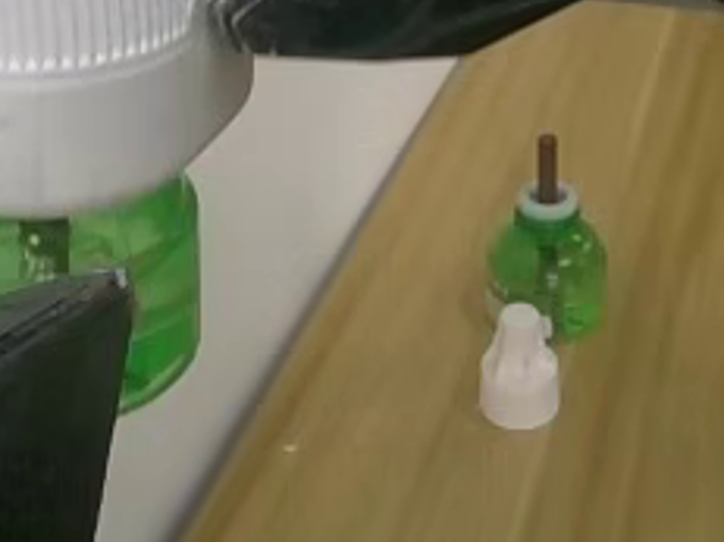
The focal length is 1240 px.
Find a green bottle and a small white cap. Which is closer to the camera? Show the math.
Green bottle: pixel (158, 292), depth ≈ 16.6 cm
Small white cap: pixel (521, 374), depth ≈ 40.1 cm
Depths: 16.6 < 40.1
Answer: green bottle
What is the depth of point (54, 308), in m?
0.086
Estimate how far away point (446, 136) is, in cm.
56.1
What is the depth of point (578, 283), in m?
0.436
